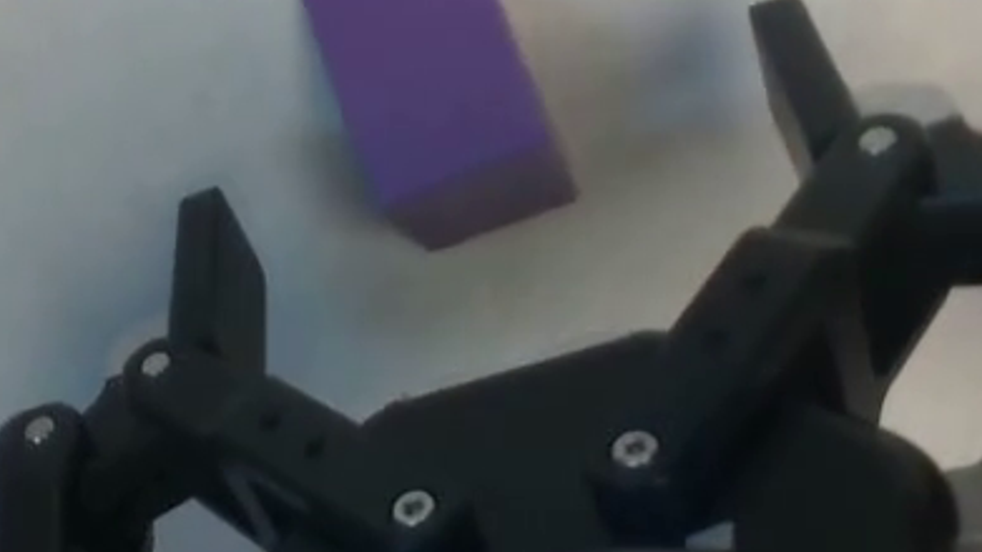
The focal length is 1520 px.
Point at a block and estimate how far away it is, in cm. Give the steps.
Position in the image: (438, 74)
Endpoints: (343, 120), (518, 51)
Size in the image = √((518 - 343)² + (120 - 51)²) = 188 px
True size ≈ 2.9 cm
Depth = focal length × true size / size in the image = 1520 × 2.9 / 188 = 23.4 cm
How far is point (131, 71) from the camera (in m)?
0.26
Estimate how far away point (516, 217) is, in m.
0.27
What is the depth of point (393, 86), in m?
0.24
